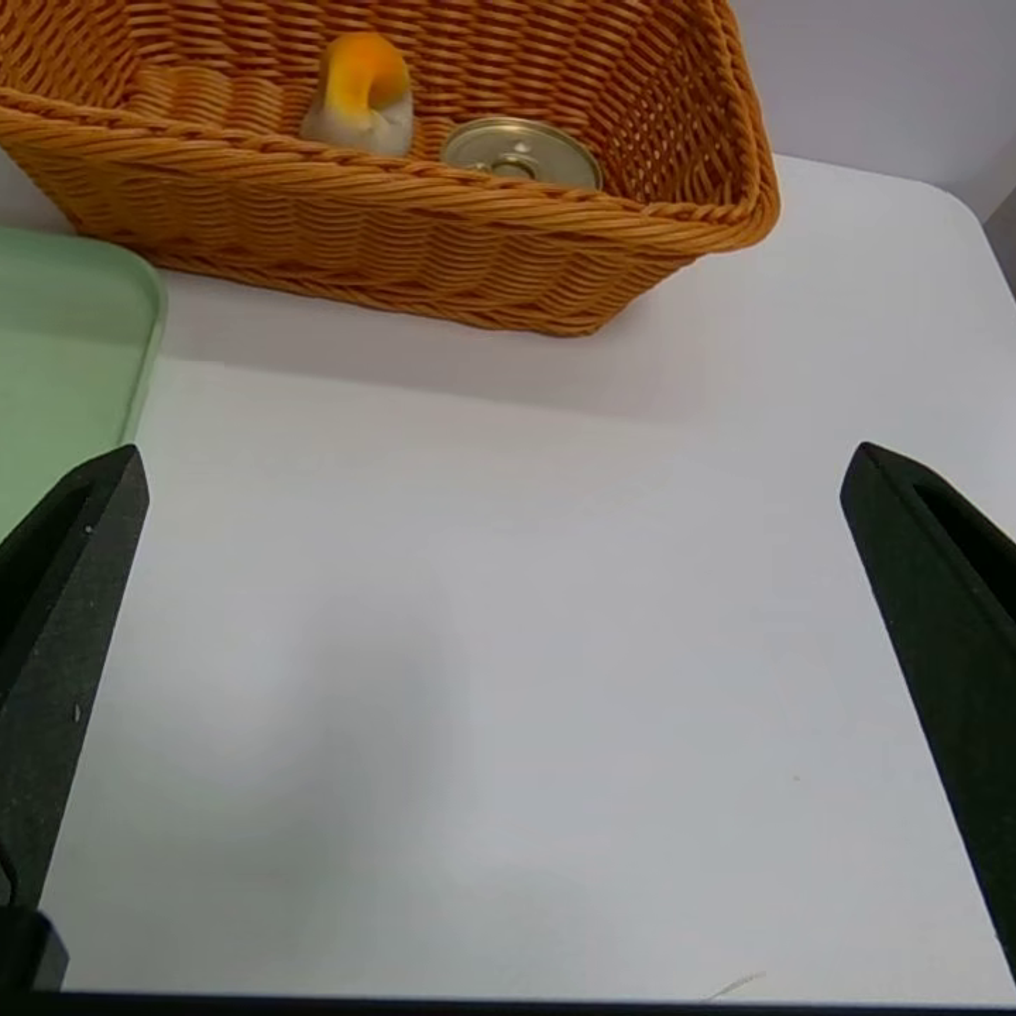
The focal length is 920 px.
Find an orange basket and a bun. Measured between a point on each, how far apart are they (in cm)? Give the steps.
Orange basket: at (377, 225), depth ≈ 32.5 cm
Bun: at (364, 91), depth ≈ 37.7 cm
Difference across the image ≈ 7.2 cm
Depth difference = 37.7 − 32.5 = 5.2 cm
Total distance = √(difference across the image² + depth difference²) = √(7.2² + 5.2²) = 8.9 cm
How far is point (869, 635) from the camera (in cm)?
33.1
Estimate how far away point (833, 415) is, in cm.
39.6
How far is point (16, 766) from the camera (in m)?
0.082
